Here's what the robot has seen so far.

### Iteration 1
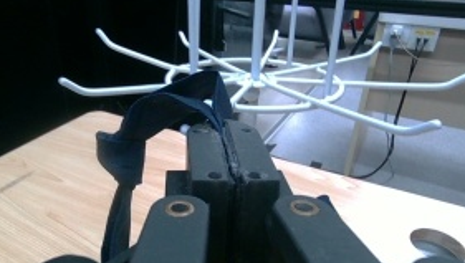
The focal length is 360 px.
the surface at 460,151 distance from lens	188 centimetres.

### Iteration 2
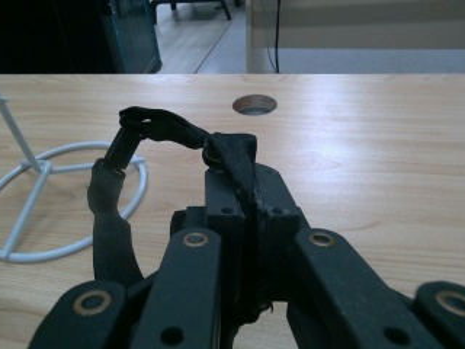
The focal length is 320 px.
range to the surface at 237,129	32 centimetres.
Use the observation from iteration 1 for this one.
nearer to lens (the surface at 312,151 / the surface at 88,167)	The surface at 88,167.
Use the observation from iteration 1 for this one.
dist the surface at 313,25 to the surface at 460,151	162 centimetres.
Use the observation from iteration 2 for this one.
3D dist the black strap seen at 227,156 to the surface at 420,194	20 centimetres.
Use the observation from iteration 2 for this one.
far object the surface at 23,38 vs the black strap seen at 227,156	The surface at 23,38.
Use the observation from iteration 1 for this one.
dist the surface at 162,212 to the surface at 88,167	45 centimetres.
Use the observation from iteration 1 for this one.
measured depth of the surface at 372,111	149 centimetres.
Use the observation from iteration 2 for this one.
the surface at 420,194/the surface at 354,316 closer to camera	The surface at 354,316.
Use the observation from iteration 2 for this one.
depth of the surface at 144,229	22 centimetres.
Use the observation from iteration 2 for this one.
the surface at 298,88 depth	38 centimetres.
